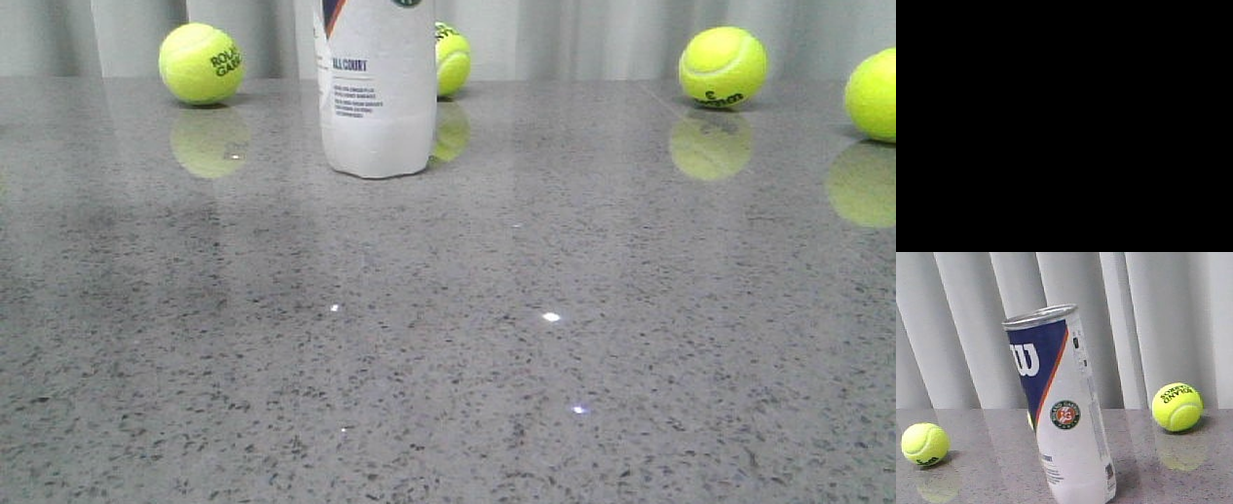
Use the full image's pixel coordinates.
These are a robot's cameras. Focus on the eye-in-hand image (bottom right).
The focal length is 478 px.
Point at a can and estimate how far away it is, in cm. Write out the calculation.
Location: (1063, 414)
Opposite edges: (1030, 420), (1099, 401)
Size in pixels = √((1099 - 1030)² + (420 - 401)²) = 72 px
True size ≈ 6.9 cm
Distance from the camera = focal length × true size / size in pixels = 478 × 6.9 / 72 = 45.8 cm
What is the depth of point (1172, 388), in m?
0.646
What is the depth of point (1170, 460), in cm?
58.4
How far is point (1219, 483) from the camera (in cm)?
51.0
